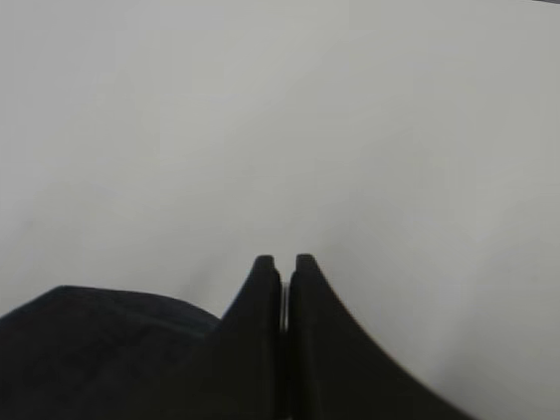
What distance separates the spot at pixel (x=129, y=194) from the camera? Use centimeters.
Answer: approx. 37.4 centimeters
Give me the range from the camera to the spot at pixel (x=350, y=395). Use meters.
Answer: approx. 0.067 meters
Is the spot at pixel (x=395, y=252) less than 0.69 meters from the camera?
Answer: yes
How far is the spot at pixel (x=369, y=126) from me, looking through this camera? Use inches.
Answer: approx. 13.7 inches
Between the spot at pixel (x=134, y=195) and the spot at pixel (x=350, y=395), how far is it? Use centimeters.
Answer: approx. 33.0 centimeters
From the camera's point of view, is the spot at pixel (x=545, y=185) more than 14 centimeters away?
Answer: yes
